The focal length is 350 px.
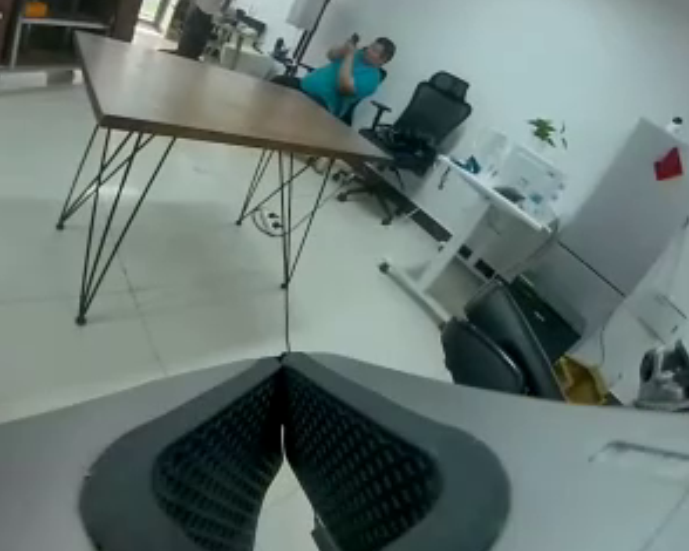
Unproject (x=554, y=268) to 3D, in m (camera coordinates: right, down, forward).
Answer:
(1.145, 0.011, 1.917)

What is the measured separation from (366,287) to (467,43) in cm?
205.0

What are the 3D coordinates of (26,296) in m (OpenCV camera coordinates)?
(-0.887, 0.125, 0.788)

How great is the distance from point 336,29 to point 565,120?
221.5 cm

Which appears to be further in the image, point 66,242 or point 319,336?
point 319,336

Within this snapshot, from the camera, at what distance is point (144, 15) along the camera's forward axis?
3.310 meters

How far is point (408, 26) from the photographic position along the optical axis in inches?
99.61

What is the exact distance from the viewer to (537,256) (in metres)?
1.962

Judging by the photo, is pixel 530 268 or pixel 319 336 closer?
pixel 319 336

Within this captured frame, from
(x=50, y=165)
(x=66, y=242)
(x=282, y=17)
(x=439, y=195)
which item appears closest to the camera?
(x=66, y=242)

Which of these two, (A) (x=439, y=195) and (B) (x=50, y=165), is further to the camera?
(A) (x=439, y=195)

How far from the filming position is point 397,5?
2524 mm

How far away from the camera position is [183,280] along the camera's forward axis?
120.5 centimetres

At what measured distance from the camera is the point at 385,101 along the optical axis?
281.4cm

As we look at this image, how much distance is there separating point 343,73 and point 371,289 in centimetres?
158.5

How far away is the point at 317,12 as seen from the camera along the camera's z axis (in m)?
2.291

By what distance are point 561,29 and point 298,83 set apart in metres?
2.029

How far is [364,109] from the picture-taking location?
2901 mm

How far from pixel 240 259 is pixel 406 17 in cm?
256.1

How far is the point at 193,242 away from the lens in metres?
1.362

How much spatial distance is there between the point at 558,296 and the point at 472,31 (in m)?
1.976

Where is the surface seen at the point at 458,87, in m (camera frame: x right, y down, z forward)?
(0.902, -1.324, 2.378)

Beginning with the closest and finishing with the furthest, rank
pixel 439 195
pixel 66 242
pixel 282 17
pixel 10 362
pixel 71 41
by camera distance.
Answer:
pixel 10 362 → pixel 66 242 → pixel 71 41 → pixel 439 195 → pixel 282 17
